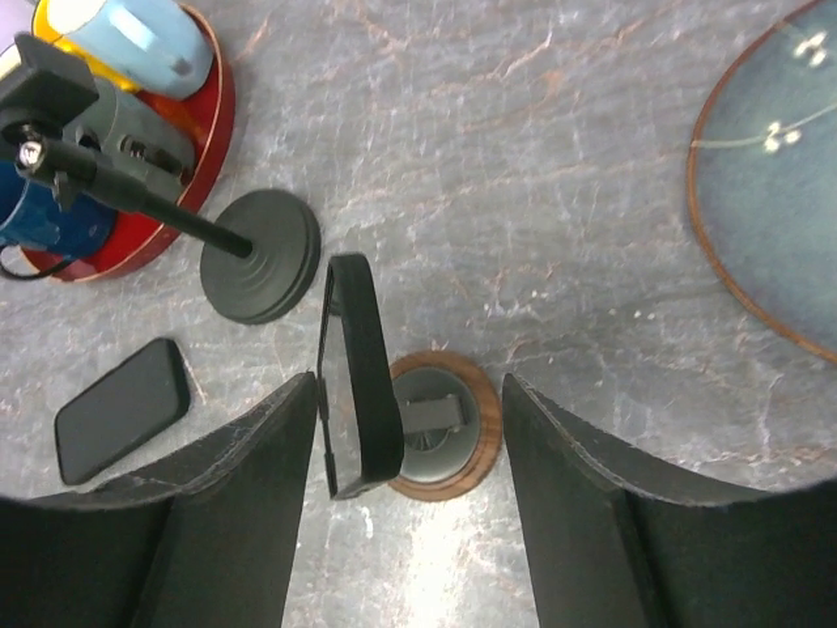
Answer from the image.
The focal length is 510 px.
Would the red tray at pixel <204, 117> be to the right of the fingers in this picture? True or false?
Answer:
false
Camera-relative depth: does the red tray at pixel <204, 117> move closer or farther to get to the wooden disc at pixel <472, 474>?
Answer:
closer
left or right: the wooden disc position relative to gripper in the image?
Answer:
right
